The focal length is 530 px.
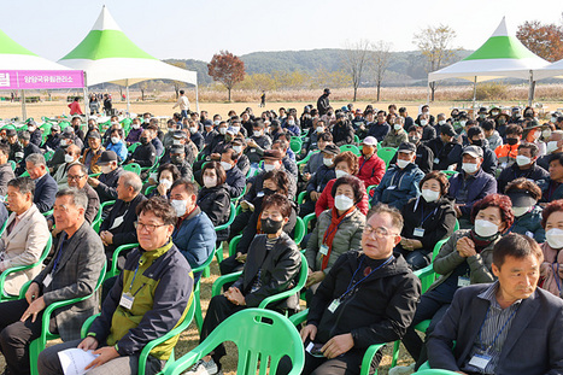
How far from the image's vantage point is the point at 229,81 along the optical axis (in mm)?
69814

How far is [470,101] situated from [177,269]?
4230cm

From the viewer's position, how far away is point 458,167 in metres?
9.28

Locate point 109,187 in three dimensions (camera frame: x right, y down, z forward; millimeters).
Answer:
(-2289, -1, 6850)

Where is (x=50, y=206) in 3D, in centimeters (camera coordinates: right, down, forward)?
(-280, 23, 618)

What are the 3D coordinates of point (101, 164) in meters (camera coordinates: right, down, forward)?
(-2.42, -0.31, 6.96)

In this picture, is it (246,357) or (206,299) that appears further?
(206,299)

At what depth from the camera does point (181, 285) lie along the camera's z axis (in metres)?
3.11

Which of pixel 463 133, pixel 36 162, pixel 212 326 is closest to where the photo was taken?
pixel 212 326

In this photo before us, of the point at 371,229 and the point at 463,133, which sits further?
the point at 463,133

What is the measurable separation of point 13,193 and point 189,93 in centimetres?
7106

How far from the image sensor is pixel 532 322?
2.60m

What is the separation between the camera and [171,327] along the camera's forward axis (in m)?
3.06

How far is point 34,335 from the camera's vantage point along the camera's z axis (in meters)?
3.44

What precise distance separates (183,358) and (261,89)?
246 feet

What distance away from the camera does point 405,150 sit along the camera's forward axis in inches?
255

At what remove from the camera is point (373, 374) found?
328cm

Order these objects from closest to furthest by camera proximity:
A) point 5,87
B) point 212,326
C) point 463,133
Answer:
1. point 212,326
2. point 463,133
3. point 5,87

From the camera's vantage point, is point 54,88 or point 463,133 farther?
point 54,88

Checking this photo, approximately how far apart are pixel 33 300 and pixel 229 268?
1.78 m

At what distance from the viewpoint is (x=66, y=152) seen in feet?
26.4

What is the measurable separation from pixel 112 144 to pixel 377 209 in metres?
7.82

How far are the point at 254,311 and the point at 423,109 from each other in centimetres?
1194
